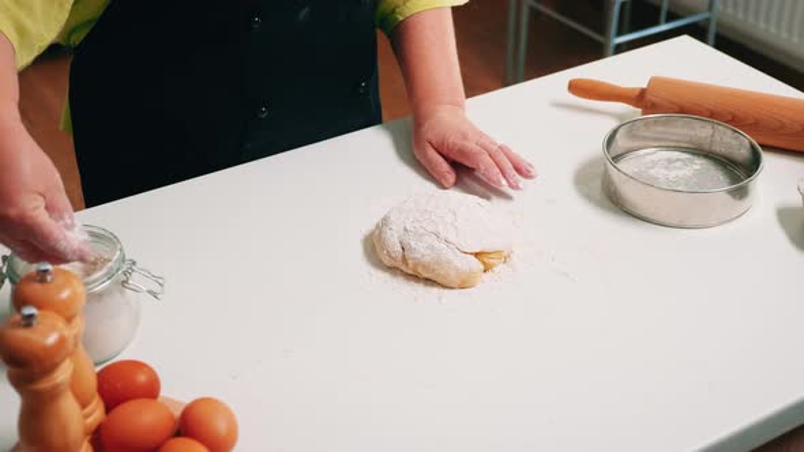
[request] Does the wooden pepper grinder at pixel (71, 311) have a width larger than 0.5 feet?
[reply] no
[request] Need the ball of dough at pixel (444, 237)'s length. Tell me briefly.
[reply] around 0.6 feet
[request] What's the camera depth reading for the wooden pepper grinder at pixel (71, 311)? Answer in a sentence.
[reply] The depth is 3.9 feet.
